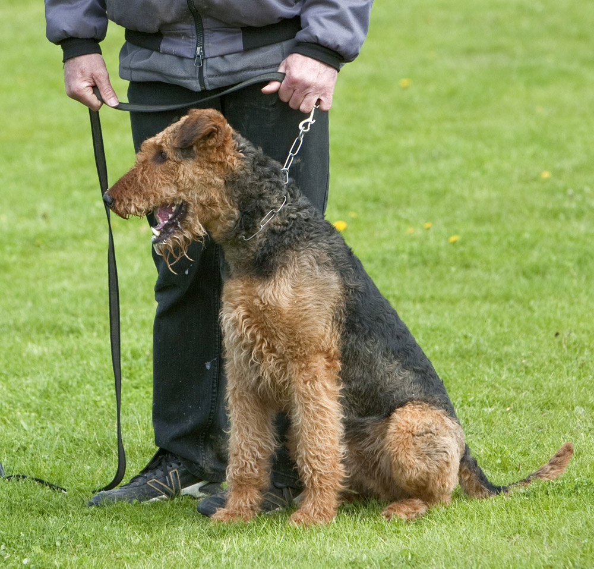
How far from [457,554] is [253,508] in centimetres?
191

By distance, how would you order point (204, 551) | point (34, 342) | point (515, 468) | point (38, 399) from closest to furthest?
point (204, 551)
point (515, 468)
point (38, 399)
point (34, 342)

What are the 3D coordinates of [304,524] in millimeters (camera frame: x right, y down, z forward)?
(34, 1103, 7137)

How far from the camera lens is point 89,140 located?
24734mm

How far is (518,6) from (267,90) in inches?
1117

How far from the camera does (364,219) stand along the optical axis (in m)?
18.1

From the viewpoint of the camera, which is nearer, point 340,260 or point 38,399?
point 340,260

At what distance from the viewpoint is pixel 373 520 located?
23.8ft

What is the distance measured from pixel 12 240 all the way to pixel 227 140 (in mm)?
11065

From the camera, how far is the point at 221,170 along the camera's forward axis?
712 centimetres

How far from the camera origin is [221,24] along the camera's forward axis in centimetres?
735

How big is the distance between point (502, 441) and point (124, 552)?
3.06 m

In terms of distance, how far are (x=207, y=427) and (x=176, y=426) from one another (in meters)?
0.18

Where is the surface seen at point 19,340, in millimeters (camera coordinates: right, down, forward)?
(-2318, 472, 12984)

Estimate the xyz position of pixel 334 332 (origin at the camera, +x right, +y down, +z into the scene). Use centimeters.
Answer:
(18, 22, 725)

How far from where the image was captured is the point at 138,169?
7074mm

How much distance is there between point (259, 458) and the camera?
25.5 ft

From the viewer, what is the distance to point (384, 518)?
724 cm

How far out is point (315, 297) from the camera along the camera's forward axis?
23.4 feet

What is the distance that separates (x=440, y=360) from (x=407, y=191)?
26.6 ft

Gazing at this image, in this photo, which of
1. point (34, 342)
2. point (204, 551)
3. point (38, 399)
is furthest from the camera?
point (34, 342)

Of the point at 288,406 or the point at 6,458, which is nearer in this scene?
the point at 288,406
